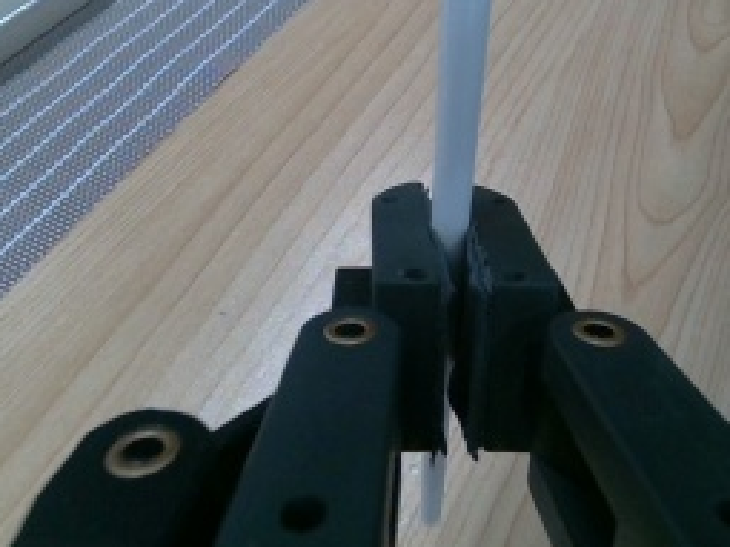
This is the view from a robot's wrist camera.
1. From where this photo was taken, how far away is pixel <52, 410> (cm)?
Approximately 17.6 cm
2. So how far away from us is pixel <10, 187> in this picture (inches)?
Approximately 8.7 in
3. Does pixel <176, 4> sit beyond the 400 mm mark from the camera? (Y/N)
N
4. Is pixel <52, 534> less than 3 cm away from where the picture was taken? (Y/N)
N
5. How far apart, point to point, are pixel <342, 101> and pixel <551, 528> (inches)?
Approximately 7.4 in
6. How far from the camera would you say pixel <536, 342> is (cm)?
Approximately 8.1 cm
